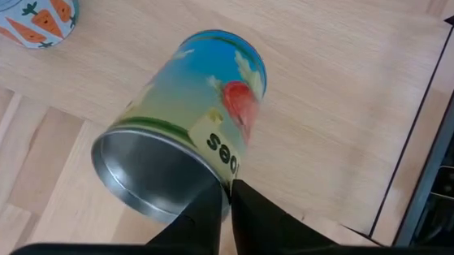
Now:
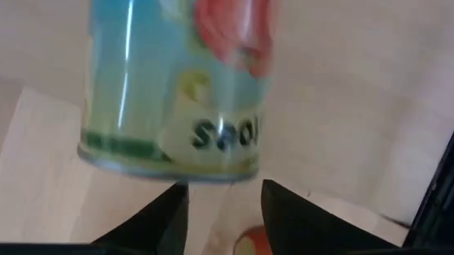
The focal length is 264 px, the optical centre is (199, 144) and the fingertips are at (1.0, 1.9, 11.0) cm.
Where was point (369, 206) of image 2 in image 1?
[335, 219]
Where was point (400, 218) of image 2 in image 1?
[358, 229]
